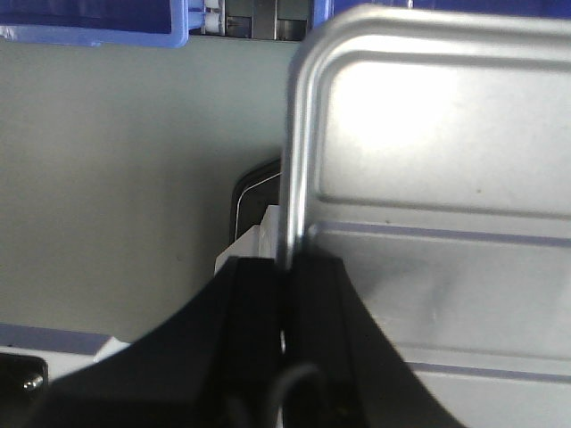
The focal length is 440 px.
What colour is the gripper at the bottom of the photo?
Black
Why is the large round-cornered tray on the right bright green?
It isn't green; it's pale grey.
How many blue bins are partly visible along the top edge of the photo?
There are two blue bins partly visible.
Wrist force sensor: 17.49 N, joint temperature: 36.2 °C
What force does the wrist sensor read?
17.49 N
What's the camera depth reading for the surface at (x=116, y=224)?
98.3 cm
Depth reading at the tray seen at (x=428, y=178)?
11.2 cm
